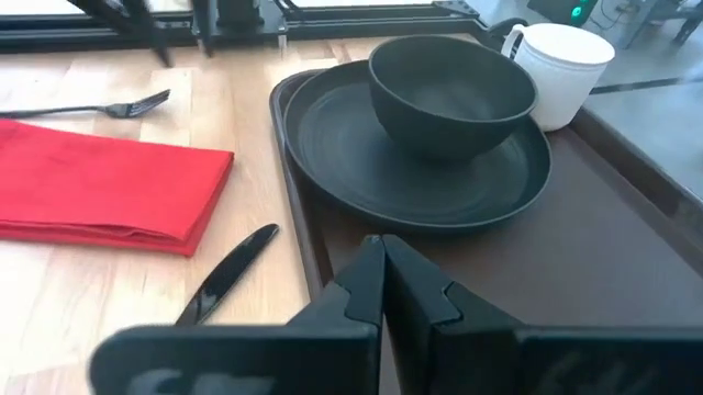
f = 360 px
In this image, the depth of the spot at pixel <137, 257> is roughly 26.2 centimeters.
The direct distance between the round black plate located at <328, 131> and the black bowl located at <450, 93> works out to 13.3 centimeters.
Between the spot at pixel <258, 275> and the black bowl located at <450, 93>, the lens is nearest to the spot at pixel <258, 275>.
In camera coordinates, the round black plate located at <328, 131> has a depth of 35.6 centimeters.
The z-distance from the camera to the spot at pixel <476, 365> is 4.4 centimeters.
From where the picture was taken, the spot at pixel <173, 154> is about 32.5 centimeters away.
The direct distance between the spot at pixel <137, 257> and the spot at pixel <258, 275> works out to 9.1 centimeters.
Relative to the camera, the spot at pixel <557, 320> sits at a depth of 24.9 centimeters.
